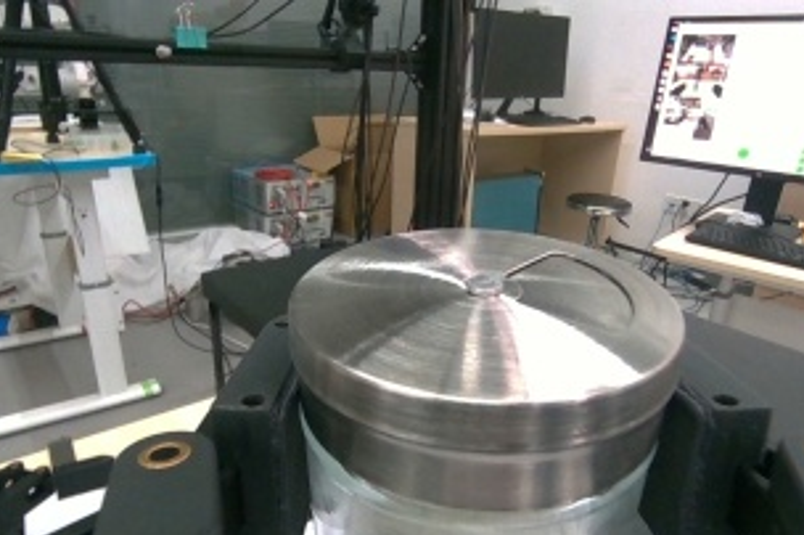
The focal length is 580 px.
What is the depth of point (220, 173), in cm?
370.4
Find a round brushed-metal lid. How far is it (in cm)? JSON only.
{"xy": [487, 340], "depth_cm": 7.3}
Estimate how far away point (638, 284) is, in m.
0.089
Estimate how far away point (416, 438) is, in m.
0.066
